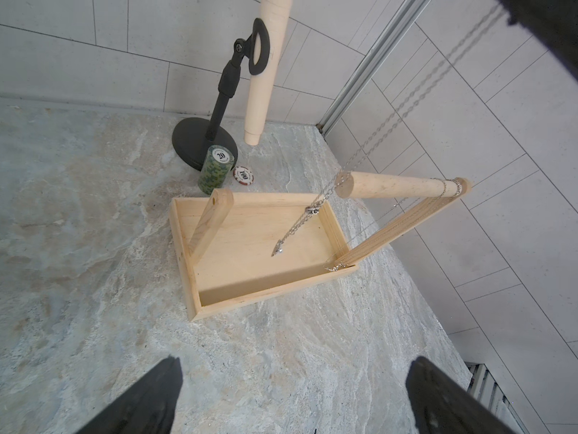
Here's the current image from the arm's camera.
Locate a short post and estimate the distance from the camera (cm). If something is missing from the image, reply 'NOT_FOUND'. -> [211, 225], 25 cm
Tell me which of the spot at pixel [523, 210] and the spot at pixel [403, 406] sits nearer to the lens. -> the spot at pixel [403, 406]
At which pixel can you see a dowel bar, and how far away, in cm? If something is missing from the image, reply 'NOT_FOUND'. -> [397, 185], 20 cm
